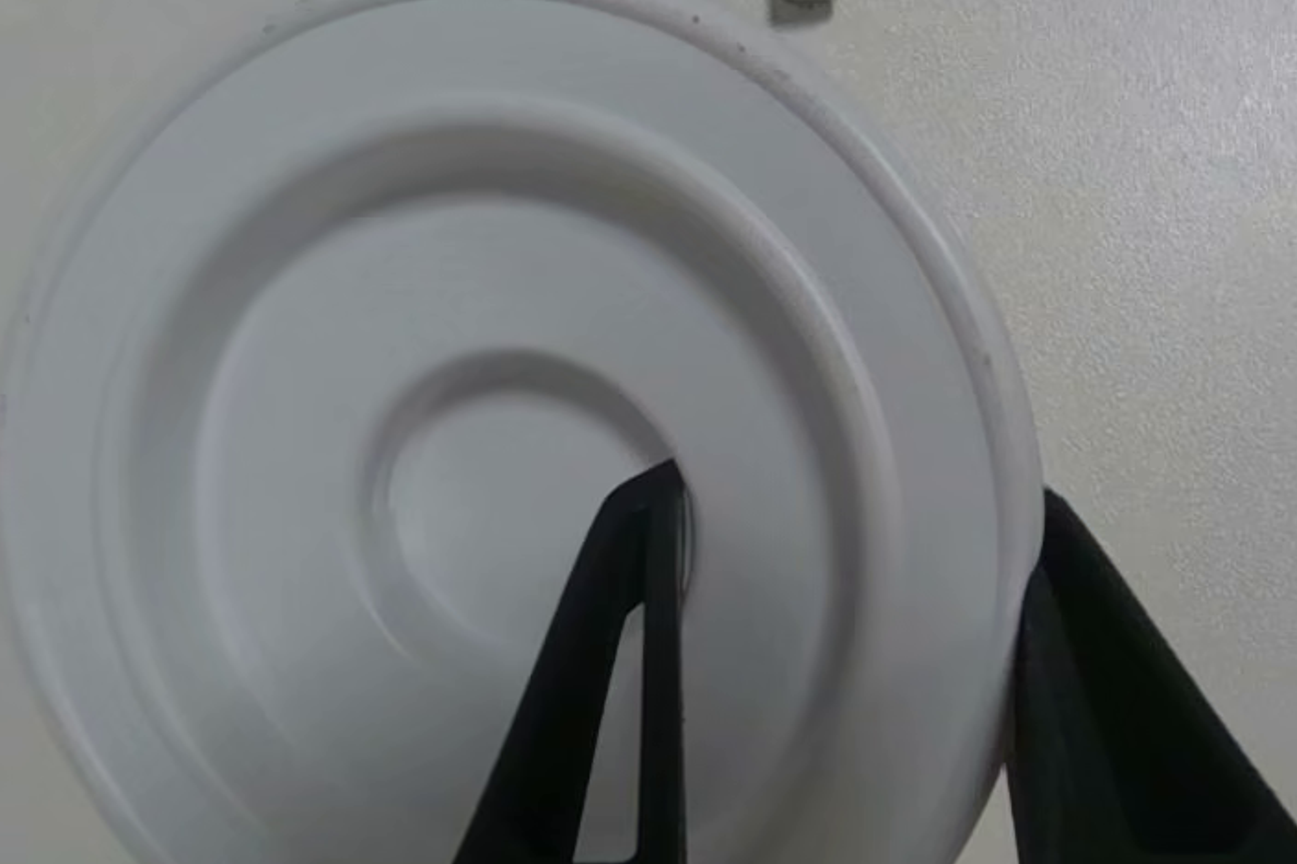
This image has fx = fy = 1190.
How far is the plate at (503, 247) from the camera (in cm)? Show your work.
Actual size ≈ 13.8 cm
Edges: (0, 456), (1037, 511)
Size in the image = sqrt((1037 - 0)^2 + (511 - 456)^2) = 1038 px
Distance from the camera = focal length * actual size / size in the image = 1190 * 13.8 / 1038 = 15.8 cm
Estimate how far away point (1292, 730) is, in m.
0.162
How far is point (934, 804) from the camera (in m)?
0.142
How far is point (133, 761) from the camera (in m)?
0.167
